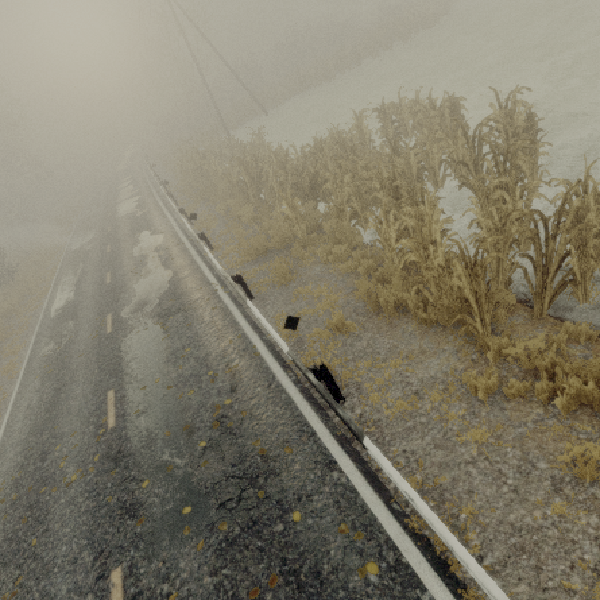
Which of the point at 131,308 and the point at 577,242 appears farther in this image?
the point at 131,308

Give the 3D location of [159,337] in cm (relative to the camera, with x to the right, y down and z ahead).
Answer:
(-383, 105, 1146)

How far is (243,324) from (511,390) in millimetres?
6110

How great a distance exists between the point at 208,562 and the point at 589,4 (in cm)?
2642

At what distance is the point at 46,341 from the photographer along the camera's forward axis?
15.5 m

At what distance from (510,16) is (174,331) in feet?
88.2

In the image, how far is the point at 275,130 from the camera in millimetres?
32116

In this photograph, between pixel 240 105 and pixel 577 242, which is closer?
pixel 577 242

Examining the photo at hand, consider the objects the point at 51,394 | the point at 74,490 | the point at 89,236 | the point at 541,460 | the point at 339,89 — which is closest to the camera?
the point at 541,460

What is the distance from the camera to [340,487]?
18.5 ft

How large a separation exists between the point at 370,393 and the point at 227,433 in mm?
2566

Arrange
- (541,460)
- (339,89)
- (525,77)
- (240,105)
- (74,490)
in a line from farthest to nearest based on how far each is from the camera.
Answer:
(240,105)
(339,89)
(525,77)
(74,490)
(541,460)

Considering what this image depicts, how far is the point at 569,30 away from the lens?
63.5ft

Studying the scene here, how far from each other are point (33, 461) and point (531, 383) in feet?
33.2

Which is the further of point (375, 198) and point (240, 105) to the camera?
point (240, 105)

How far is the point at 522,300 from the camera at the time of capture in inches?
302

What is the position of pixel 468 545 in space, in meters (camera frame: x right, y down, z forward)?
(1.82, 2.68, 4.61)

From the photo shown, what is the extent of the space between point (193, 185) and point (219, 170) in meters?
4.30

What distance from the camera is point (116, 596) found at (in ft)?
18.1
